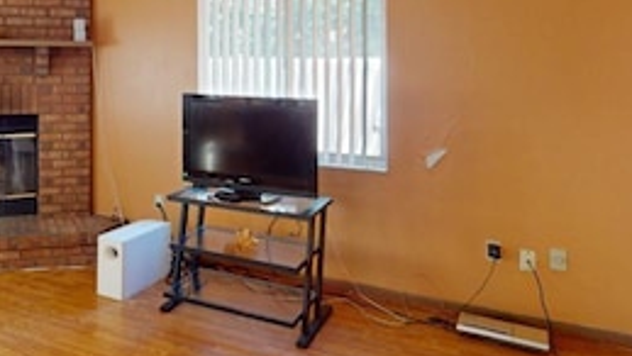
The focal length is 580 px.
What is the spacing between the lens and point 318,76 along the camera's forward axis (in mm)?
3732

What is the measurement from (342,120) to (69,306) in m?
1.96

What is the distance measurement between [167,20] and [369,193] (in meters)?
1.77

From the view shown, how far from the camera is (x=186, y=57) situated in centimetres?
393

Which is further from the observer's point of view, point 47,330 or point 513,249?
point 513,249

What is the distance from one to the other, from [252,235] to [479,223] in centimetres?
121

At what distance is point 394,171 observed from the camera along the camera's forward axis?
3.67 meters

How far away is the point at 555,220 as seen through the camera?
352 centimetres

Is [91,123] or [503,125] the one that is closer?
[503,125]

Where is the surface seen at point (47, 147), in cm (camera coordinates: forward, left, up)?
(403, 200, 21)

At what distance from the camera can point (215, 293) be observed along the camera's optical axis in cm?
361

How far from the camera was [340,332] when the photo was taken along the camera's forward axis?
3282 mm

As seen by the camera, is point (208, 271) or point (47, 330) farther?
point (208, 271)

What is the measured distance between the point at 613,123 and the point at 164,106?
2.51 metres

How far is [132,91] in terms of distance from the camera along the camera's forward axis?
13.4 ft

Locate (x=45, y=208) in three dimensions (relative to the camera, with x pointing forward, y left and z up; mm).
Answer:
(4066, 2030, -250)

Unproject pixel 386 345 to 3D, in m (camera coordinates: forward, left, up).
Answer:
(3.20, -0.28, -0.81)

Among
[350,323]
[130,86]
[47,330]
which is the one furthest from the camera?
[130,86]

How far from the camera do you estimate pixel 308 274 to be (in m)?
3.13

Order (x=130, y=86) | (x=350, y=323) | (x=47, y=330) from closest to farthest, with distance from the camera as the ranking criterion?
(x=47, y=330), (x=350, y=323), (x=130, y=86)

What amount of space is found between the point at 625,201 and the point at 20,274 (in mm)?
3352

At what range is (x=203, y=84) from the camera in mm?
3928

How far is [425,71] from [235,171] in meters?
1.19
